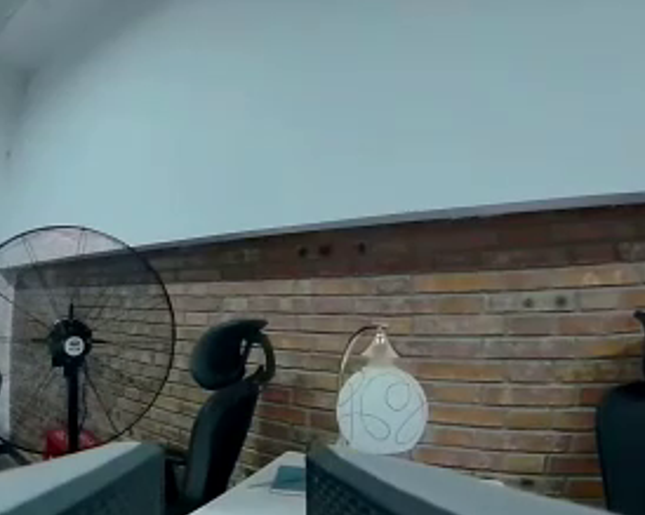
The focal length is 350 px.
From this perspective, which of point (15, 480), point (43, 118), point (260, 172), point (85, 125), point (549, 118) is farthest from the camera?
point (43, 118)

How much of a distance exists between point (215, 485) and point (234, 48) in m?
1.463

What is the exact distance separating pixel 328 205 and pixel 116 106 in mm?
1296

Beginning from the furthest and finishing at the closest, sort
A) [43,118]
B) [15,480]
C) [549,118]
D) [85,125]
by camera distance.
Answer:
[43,118] > [85,125] > [549,118] > [15,480]

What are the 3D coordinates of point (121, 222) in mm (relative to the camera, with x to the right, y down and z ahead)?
(-850, -161, 1361)

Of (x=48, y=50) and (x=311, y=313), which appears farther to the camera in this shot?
(x=48, y=50)

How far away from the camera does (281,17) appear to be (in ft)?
3.876

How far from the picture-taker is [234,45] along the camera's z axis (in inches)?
49.20

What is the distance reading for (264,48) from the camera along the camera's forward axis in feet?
3.896

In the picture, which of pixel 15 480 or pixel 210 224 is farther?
pixel 210 224

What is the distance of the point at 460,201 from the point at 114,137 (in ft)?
4.972

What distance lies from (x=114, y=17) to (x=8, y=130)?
1.384 metres

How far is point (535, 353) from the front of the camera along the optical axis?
874 millimetres

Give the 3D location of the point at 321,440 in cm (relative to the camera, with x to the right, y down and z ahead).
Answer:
(1.2, 56.1, 102.9)

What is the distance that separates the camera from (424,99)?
0.944 meters

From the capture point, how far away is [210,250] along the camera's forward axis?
132.1cm

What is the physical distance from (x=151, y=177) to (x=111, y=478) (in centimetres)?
146.3

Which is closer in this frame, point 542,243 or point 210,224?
point 542,243

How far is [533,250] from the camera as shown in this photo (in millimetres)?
917

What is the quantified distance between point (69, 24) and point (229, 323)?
259.4 cm

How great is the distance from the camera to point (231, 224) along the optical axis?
112.7 cm

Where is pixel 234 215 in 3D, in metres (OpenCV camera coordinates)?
(-0.282, -0.140, 1.127)

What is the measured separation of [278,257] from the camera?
3.936ft
